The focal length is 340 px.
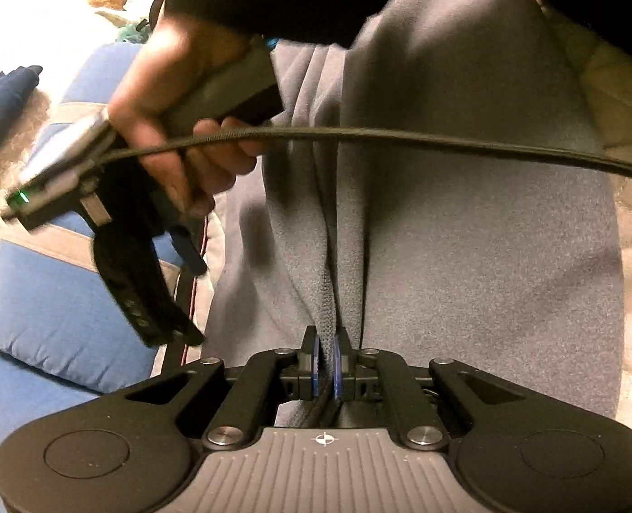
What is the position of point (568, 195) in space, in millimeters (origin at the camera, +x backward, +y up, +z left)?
(-91, 21, -87)

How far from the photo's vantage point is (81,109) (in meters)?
0.40

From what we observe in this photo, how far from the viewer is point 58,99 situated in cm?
46.8

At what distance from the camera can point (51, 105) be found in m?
0.46

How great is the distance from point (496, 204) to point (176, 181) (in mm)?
151

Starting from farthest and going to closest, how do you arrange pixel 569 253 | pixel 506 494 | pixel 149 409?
pixel 569 253, pixel 149 409, pixel 506 494

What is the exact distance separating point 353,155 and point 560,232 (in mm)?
105

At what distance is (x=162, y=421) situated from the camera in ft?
0.19

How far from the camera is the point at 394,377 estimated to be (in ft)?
0.27

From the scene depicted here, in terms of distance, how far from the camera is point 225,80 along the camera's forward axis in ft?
0.48

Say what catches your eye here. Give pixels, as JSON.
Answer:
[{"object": "black cable", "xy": [462, 143]}, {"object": "grey fleece garment", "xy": [462, 247]}]

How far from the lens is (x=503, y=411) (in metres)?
0.06

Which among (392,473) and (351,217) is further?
(351,217)

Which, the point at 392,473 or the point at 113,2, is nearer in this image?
the point at 392,473

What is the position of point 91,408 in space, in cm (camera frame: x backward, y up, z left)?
(-5.8, -3.4, 5.1)

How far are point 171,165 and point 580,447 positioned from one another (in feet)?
0.62

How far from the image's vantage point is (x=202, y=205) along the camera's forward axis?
7.20 inches

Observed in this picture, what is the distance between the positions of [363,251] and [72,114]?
0.52 meters
